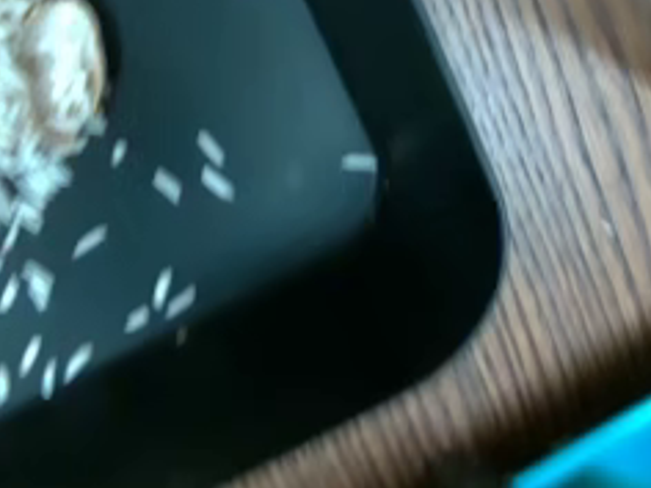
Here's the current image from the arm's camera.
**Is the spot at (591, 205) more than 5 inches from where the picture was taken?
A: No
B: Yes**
B

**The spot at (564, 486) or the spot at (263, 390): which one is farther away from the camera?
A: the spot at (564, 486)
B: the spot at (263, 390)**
A

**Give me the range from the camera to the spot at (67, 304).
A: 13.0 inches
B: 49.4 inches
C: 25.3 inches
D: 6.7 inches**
D

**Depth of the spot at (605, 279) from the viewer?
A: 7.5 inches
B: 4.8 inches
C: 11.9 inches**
A

